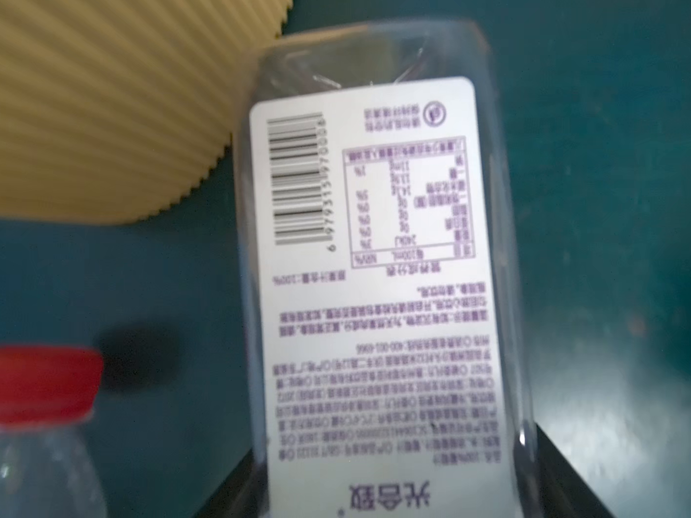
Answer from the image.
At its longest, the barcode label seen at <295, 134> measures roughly 2.5 centimeters.
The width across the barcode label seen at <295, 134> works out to 1.2 centimeters.
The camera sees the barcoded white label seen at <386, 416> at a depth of 6.6 centimeters.
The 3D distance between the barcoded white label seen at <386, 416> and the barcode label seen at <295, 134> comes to 5.7 centimeters.
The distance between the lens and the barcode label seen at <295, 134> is 6.9 centimeters.
